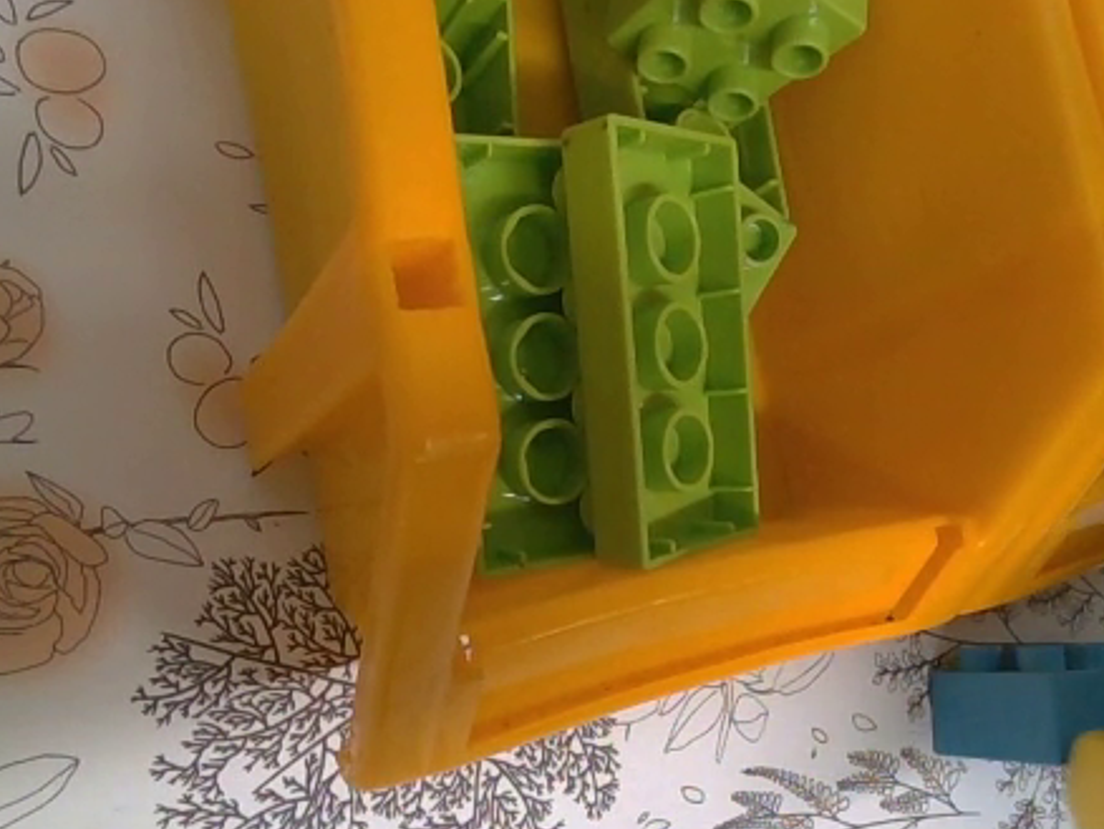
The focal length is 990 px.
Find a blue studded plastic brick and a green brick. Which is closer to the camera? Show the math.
Blue studded plastic brick: at (1009, 704), depth ≈ 20.9 cm
Green brick: at (651, 190), depth ≈ 15.0 cm
Compare the depths: 15.0 < 20.9
Closer to the camera: green brick
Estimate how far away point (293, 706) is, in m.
0.160
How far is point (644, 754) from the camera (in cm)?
18.9
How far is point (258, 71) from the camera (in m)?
0.160
